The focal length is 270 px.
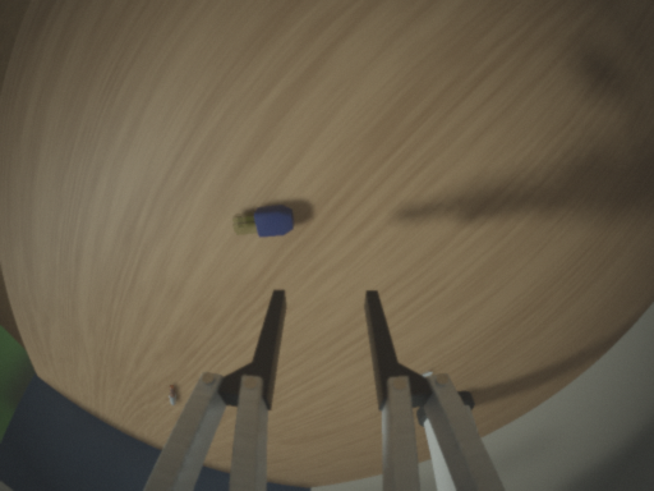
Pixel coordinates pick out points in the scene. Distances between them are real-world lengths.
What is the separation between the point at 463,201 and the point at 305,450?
20.76 inches

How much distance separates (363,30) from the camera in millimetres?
110

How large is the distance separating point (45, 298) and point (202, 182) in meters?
0.321

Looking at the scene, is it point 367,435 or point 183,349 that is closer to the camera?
point 183,349

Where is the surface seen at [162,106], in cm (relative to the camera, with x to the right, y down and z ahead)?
(-9.8, -8.3, 12.5)

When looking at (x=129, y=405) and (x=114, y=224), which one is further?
(x=129, y=405)

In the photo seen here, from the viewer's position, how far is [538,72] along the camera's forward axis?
4.43 inches

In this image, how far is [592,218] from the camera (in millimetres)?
170

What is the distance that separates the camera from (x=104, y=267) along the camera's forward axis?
18.5 centimetres

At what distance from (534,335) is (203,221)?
37.7 centimetres

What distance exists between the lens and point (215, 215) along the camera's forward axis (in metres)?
0.165

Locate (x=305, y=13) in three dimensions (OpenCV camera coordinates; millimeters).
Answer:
(-11, -121, 104)

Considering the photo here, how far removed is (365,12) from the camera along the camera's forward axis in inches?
4.09

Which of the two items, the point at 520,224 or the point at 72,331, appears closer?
the point at 520,224

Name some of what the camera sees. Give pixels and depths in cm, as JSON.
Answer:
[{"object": "plug", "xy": [265, 221], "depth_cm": 15.4}]

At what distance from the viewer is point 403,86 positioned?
4.98 inches

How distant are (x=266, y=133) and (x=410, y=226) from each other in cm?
10.8

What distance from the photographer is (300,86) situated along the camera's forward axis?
12.6cm
